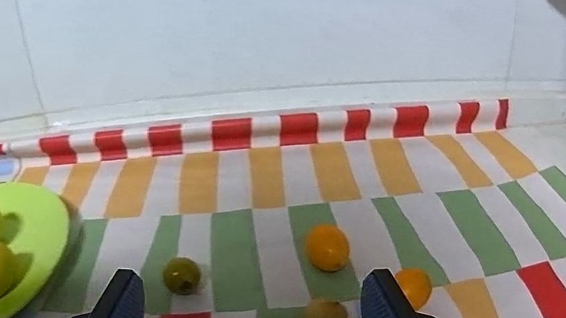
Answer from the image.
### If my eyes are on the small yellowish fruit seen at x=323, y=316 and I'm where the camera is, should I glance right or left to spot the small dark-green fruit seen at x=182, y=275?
Left.

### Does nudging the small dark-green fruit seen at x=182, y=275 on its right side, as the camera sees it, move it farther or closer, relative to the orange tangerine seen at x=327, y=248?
Farther.

